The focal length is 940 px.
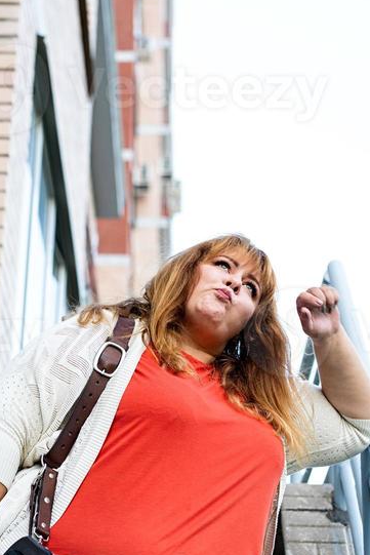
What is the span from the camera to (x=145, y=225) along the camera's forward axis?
26688 mm

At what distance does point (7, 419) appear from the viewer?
6.99 ft

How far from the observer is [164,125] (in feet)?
95.5

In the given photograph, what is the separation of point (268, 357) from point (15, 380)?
72 cm

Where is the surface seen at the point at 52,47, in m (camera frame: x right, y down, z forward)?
(-0.82, -1.41, 5.92)

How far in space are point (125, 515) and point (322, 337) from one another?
837 millimetres

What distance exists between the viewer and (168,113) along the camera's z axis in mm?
29647

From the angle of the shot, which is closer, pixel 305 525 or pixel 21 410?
pixel 21 410

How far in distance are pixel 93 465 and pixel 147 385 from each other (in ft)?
0.80

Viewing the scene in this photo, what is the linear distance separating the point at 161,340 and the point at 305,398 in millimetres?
503

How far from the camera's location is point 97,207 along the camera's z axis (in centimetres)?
1265

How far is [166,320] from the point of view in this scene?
2.42 m

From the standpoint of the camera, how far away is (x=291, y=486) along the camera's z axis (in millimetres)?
3661

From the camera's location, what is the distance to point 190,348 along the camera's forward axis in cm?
248

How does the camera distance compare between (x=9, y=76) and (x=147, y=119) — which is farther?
(x=147, y=119)

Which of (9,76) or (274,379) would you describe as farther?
(9,76)

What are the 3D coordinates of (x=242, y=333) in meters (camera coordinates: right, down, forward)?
(0.16, 0.16, 2.62)

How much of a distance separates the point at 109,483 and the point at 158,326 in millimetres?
511

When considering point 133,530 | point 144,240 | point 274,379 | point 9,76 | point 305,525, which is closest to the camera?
point 133,530

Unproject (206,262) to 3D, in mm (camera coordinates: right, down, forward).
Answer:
(59, -41, 2555)

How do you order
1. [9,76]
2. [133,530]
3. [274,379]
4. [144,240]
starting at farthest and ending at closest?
[144,240] → [9,76] → [274,379] → [133,530]

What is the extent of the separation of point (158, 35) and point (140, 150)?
3.75 meters

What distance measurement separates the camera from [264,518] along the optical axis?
82.9 inches
